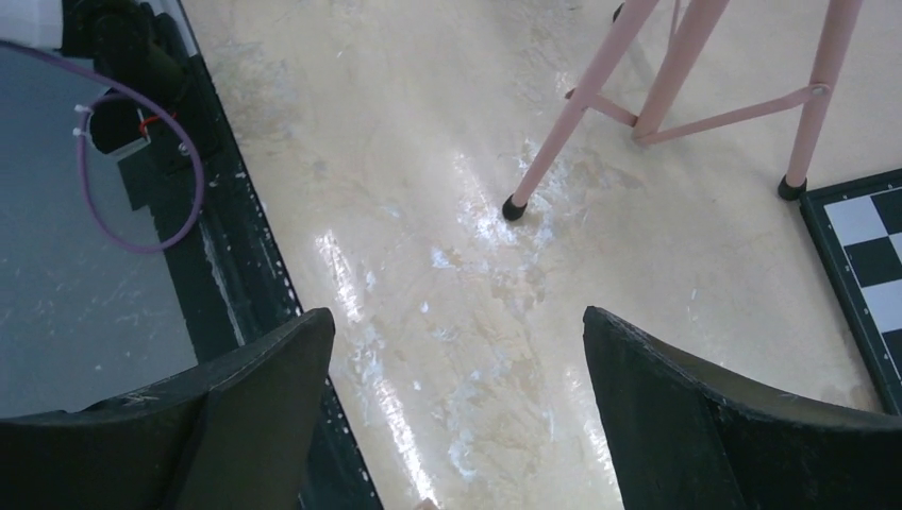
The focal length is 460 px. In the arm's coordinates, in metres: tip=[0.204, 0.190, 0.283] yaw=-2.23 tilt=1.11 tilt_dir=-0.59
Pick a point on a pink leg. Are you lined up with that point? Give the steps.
Pink leg: at (834, 21)
Where the gripper would land if lowered straight down: (500, 380)
Offset right in the picture ≈ 0.187 m
Offset up in the picture ≈ 0.167 m
Picture right, in the arm's axes = (cos(yaw), sin(yaw)) = (cos(-2.23), sin(-2.23)) = (-0.612, -0.790)
Picture up, in the arm's axes = (-sin(yaw), cos(yaw)) = (0.790, -0.612)
Move = offset right * picture right + offset up * picture up = 0.187 * (-0.612, -0.790) + 0.167 * (0.790, -0.612) = (0.017, -0.250) m
Target = tip + move = (0.204, 0.190) + (0.017, -0.250) = (0.221, -0.060) m
Distance to move = sqrt(0.017^2 + (-0.250)^2) = 0.251 m
Lined up (within 0.02 m)? 0.251 >= 0.02, so no
